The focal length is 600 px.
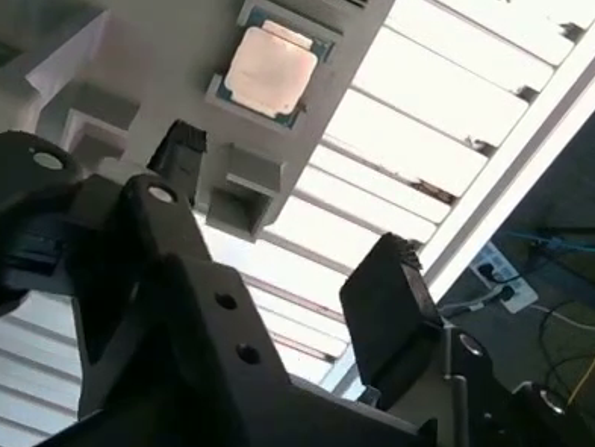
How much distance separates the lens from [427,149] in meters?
0.383

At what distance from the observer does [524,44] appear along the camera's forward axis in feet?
1.155

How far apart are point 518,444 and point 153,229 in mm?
67

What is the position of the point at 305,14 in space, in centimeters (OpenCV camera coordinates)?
(0.4, -11.4, 33.0)

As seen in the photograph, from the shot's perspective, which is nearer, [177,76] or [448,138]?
[177,76]

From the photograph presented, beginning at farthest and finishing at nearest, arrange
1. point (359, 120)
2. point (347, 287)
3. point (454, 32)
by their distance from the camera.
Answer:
point (359, 120)
point (454, 32)
point (347, 287)

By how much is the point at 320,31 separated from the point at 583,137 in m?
1.083

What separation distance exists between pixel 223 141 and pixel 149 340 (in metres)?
0.288

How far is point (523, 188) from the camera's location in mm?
397

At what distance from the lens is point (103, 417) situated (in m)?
0.070

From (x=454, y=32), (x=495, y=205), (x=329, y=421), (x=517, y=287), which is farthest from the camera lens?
(x=517, y=287)

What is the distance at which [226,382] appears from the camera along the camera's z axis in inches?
2.85

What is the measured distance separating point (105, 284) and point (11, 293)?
0.052 ft

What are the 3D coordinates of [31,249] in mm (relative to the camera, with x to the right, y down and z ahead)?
(-45, 4, 98)

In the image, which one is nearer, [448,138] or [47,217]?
[47,217]

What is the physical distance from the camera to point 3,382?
0.478 metres

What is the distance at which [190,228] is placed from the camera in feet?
0.349

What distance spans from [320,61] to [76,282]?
0.255 m

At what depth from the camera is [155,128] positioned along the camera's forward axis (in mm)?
362

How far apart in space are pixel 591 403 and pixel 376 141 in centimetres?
156.2

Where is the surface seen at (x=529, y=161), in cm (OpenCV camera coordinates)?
(14.4, -3.9, 38.7)

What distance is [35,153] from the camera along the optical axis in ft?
0.341

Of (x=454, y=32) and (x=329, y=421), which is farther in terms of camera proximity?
(x=454, y=32)
